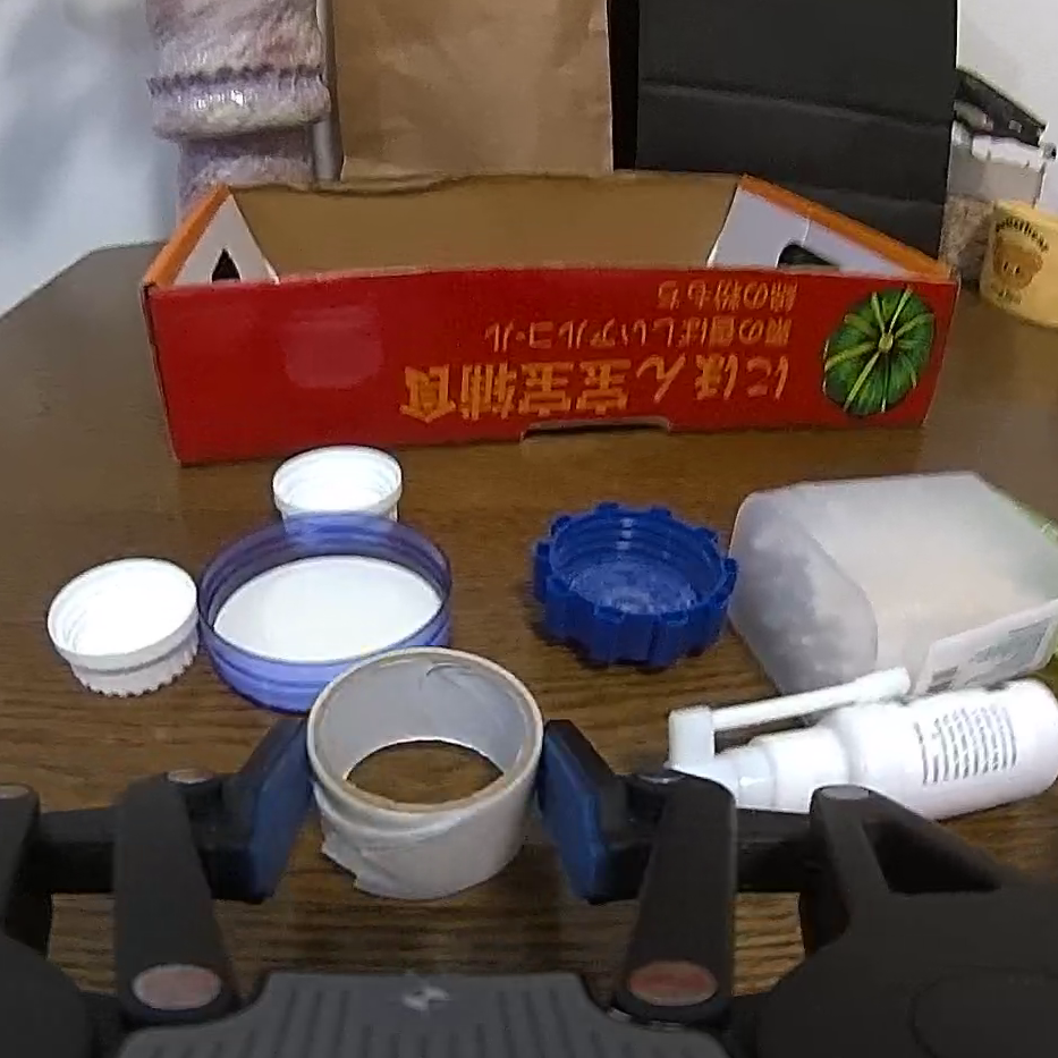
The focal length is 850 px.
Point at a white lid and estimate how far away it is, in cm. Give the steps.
Position in the image: (335, 477)
Edges: (272, 483), (401, 480)
Size in pixels = √((401 − 272)² + (483 − 480)²) = 129 px
Actual size ≈ 4.1 cm
Distance from the camera = focal length × actual size ÷ size in pixels = 850 × 4.1 ÷ 129 = 27.0 cm
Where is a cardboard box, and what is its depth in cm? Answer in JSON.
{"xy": [467, 309], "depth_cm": 28.6}
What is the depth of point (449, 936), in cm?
15.0
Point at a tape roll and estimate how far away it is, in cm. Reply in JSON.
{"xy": [405, 852], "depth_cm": 13.7}
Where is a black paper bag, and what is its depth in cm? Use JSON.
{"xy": [788, 11], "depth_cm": 47.5}
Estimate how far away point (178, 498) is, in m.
0.294
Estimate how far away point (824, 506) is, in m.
0.199
